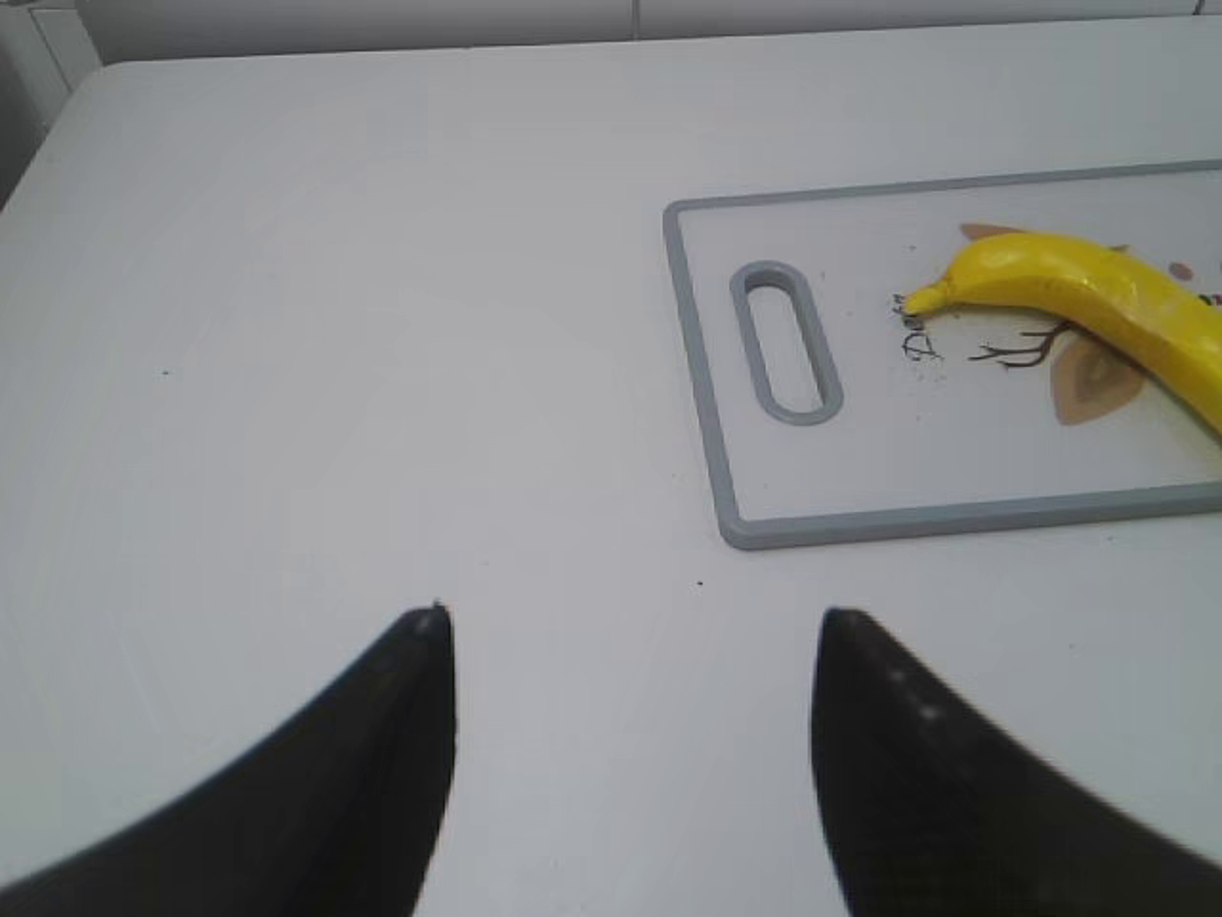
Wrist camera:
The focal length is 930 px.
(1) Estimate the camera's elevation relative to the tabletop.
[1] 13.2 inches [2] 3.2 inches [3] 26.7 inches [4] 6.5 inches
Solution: [1]
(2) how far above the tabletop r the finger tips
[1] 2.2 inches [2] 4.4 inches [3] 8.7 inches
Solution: [3]
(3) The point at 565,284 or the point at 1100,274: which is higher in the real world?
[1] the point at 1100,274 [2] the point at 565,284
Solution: [1]
